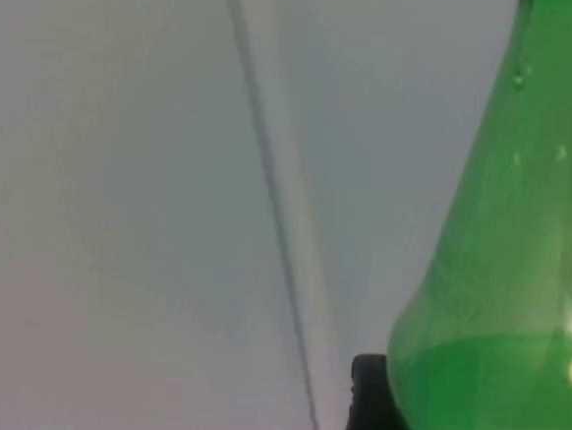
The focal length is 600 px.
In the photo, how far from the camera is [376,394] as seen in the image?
0.10 m

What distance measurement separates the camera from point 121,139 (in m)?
0.25

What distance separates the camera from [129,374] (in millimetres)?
276

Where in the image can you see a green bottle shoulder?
(498, 280)

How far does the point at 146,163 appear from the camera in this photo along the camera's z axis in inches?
9.97

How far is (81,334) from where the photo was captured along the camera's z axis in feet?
0.88

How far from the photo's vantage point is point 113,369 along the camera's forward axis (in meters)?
0.27

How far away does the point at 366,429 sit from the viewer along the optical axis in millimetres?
86
